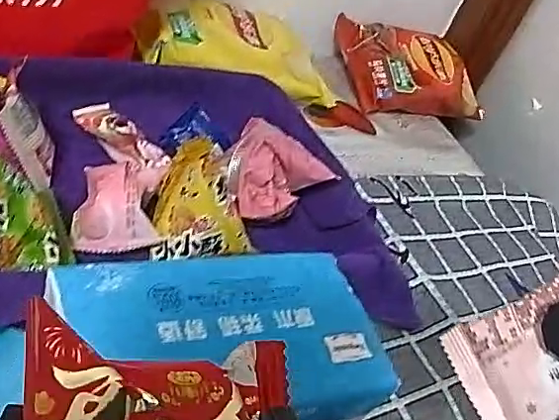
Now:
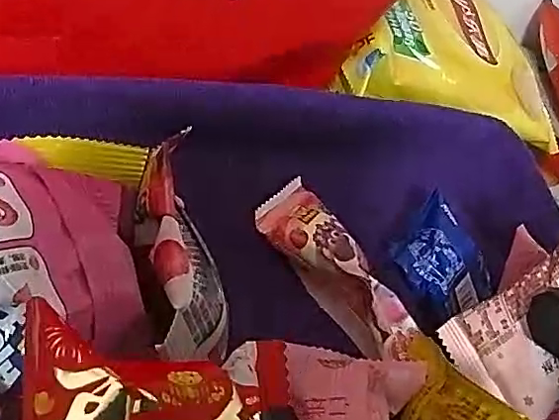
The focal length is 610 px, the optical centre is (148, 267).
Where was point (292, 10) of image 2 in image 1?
[87, 12]
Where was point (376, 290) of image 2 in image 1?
[143, 144]
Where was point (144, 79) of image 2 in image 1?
[17, 55]
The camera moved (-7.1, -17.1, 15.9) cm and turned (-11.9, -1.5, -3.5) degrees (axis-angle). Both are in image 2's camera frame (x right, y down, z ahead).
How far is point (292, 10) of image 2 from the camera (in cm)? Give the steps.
Match in image 1: (87, 12)
Lens distortion: too large to triangulate
Estimated depth ≈ 19.9 cm
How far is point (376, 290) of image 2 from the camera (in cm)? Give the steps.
Match in image 1: (143, 144)
Lens distortion: too large to triangulate
Estimated depth ≈ 21.1 cm
